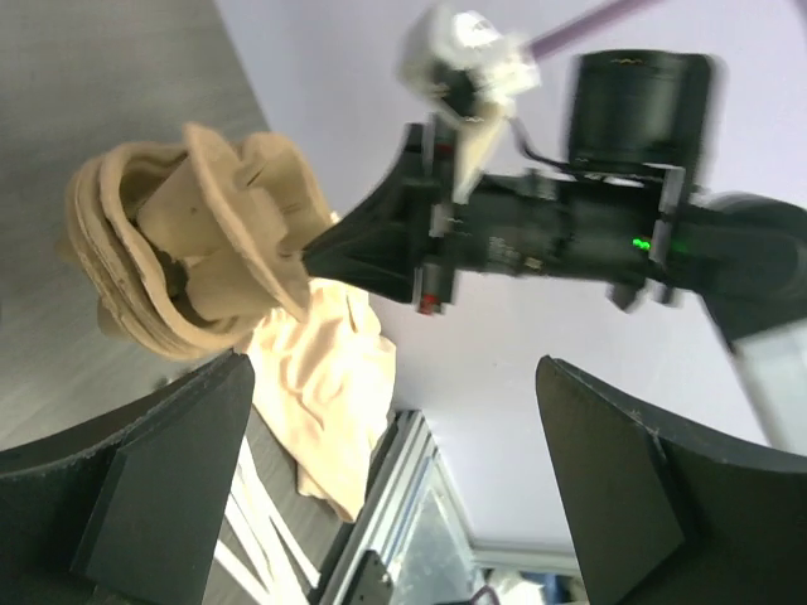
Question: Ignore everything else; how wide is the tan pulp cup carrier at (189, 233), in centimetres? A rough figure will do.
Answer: Best guess: 10 centimetres.

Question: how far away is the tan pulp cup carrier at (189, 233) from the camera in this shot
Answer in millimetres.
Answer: 228 millimetres, roughly.

